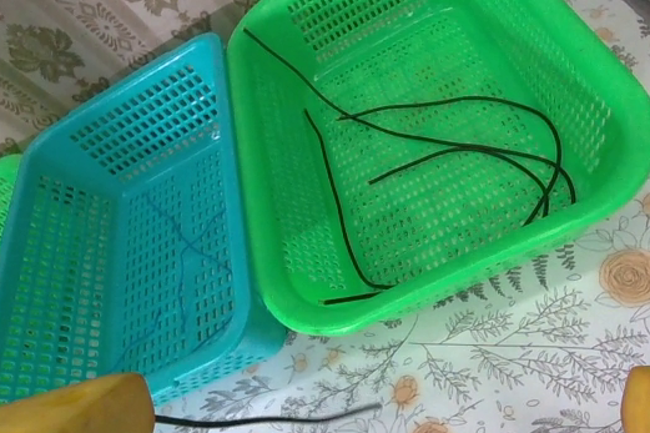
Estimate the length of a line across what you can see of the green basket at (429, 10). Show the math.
True size ≈ 26.2 cm
Edges: (245, 190), (589, 30)
Size in the image = √((589 - 245)² + (190 - 30)²) = 379 px
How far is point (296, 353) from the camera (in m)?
0.398
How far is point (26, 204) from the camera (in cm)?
48.9
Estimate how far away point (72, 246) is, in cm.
50.6
